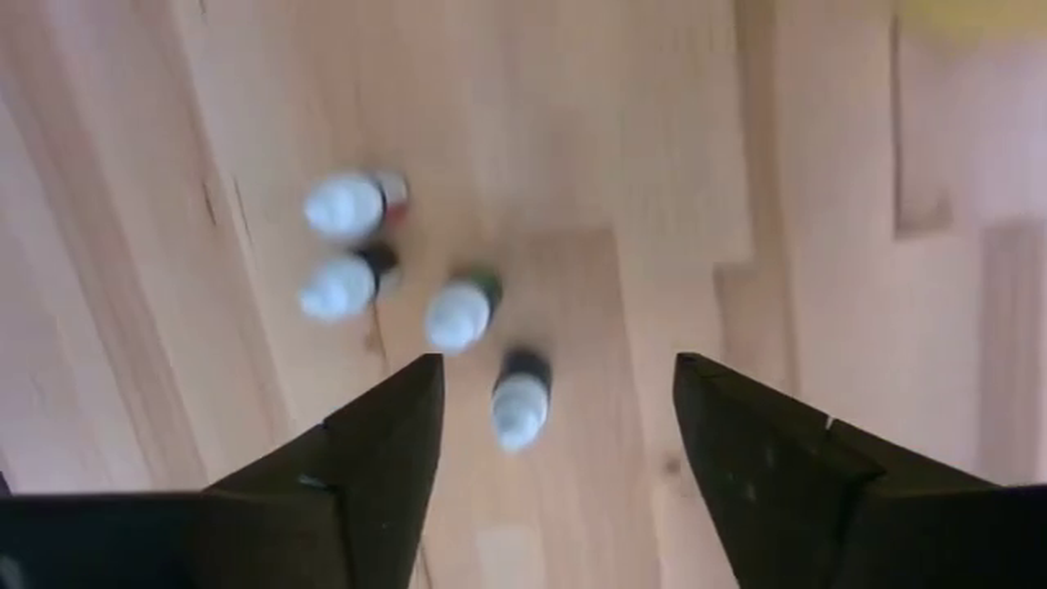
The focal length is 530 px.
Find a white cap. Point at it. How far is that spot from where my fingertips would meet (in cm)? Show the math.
Where the fingertips would meet: pixel (572, 385), depth ≈ 10.9 cm
White cap: pixel (336, 295), depth ≈ 14.8 cm
Forward = object depth - fingertip depth = 14.8 - 10.9 = 3.9 cm
Right of the fingertips ≈ -6.2 cm
Down from the fingertips ≈ -1.8 cm
Distance = √(forward² + right² + down²) = √(3.9² + (-6.2)² + (-1.8)²) = 7.5 cm
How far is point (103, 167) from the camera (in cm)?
19.1
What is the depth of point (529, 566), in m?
0.215
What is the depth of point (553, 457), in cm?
20.1
